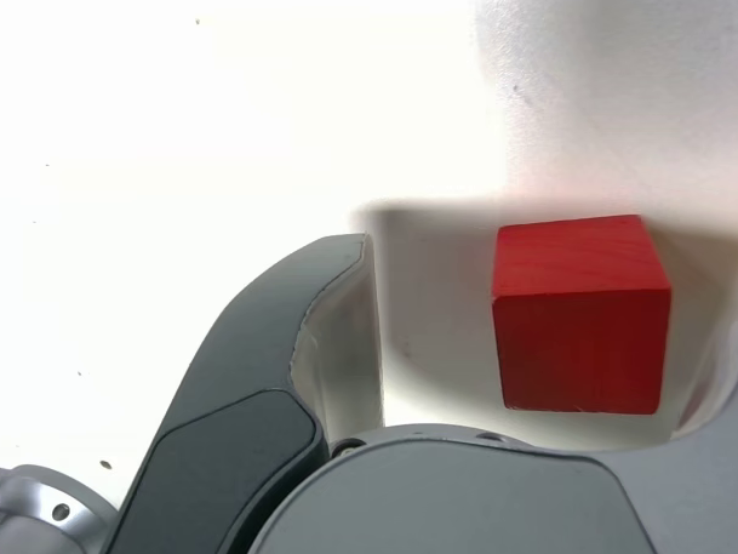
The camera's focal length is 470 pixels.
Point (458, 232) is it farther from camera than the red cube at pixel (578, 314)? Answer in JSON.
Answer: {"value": true}
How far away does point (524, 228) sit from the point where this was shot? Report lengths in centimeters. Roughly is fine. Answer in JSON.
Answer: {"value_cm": 14}
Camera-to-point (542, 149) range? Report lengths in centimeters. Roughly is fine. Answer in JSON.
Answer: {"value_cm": 13}
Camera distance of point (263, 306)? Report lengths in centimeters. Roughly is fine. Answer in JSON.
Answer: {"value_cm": 9}
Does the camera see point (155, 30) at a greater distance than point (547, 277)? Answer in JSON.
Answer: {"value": true}
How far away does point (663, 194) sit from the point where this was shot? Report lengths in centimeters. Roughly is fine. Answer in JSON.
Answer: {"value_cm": 13}
